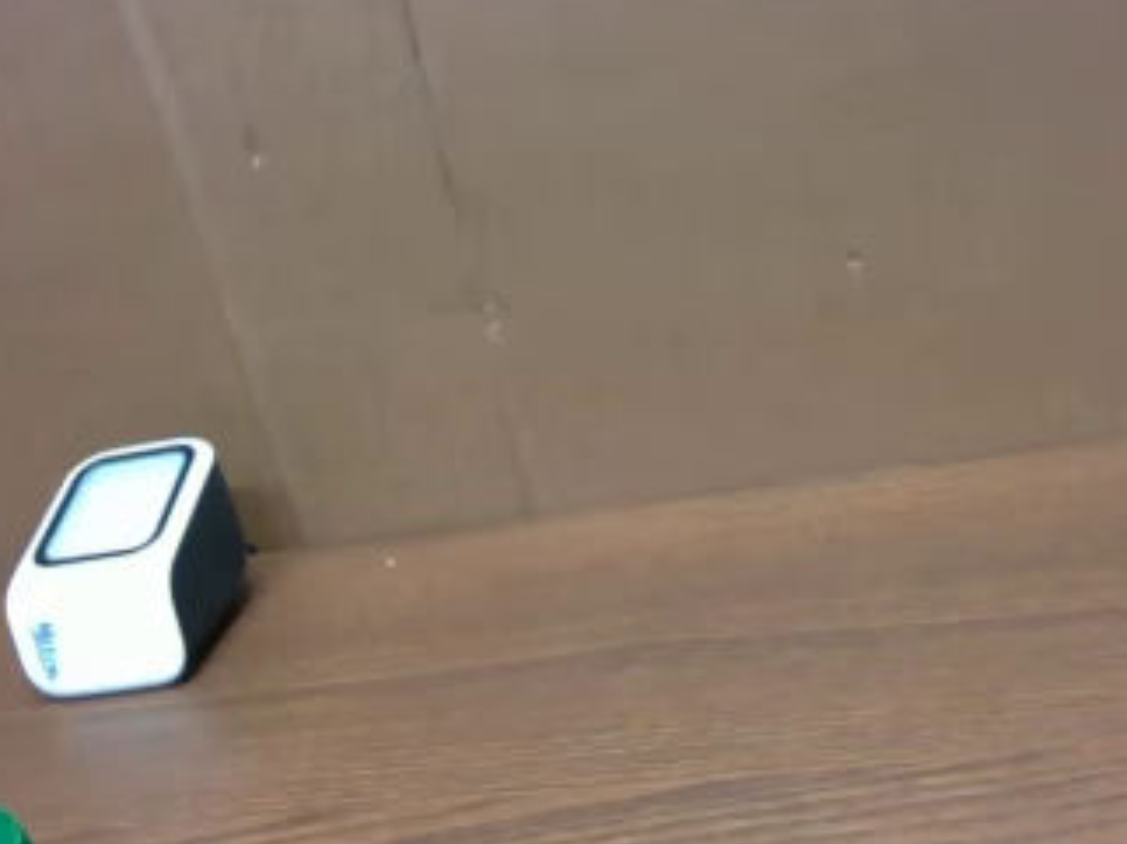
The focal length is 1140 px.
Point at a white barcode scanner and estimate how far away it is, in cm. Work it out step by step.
Location: (127, 586)
Edge pixels: (10, 588), (245, 549)
Size in the image = √((245 - 10)² + (588 - 549)²) = 238 px
True size ≈ 11.7 cm
Distance from the camera = focal length × true size / size in the image = 1140 × 11.7 / 238 = 56.0 cm
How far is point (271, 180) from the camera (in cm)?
59.7
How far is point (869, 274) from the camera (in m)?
0.574
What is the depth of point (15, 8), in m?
0.575
